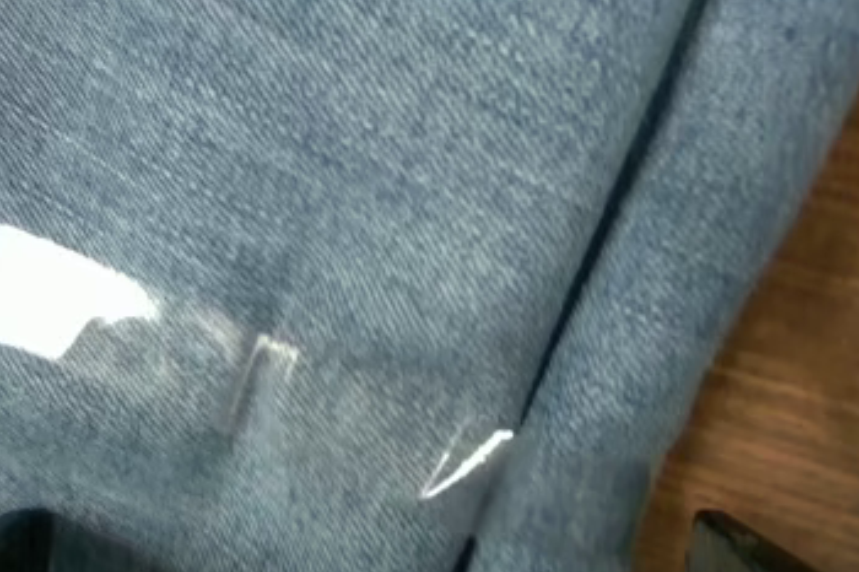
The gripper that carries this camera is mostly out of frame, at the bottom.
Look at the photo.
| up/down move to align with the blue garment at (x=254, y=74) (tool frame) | up: 5.2 cm |
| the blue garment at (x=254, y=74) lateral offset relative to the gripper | left: 1.3 cm |
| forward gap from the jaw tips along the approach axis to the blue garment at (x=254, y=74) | 2.0 cm |
